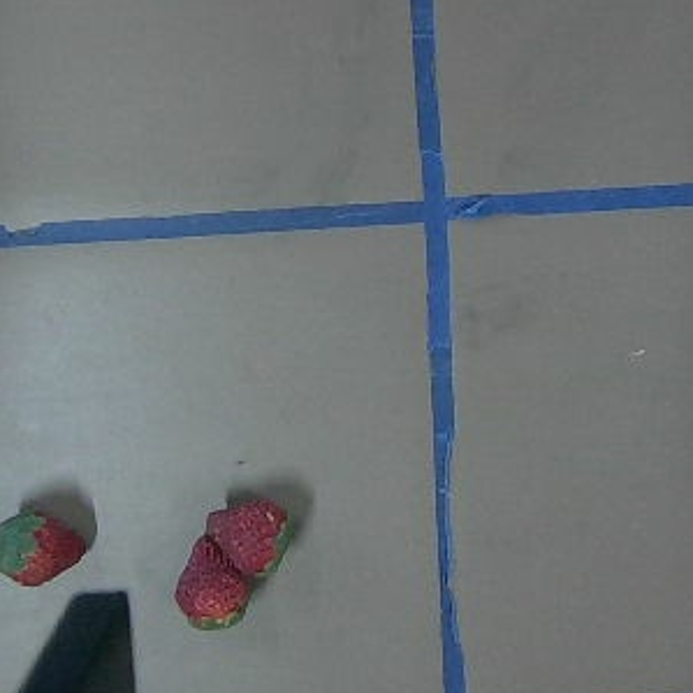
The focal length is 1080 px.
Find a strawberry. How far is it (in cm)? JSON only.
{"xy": [212, 592], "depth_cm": 46.4}
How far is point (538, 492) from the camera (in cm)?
49.1
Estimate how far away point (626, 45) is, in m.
0.474
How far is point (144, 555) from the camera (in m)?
0.492
